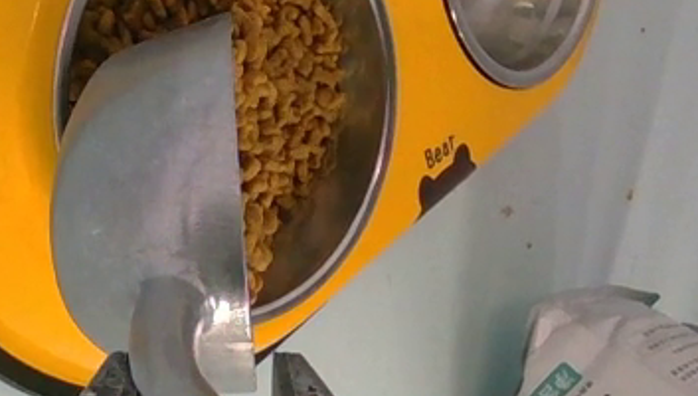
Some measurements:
How far into the scene is the surface at (x=180, y=107), counting from the camera? No need to be exact. 16 cm.
Any idea how far the surface at (x=50, y=64) is from the surface at (x=18, y=173)? No need to be exact. 3 cm.
Find the distance between the surface at (x=513, y=64) and the grey metal scoop near (x=155, y=175). No need to be exact. If something is missing from the image, reply "n/a". 26 cm.
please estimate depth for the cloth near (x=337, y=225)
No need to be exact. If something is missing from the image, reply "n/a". n/a
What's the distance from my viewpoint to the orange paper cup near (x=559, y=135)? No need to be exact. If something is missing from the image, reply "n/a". n/a
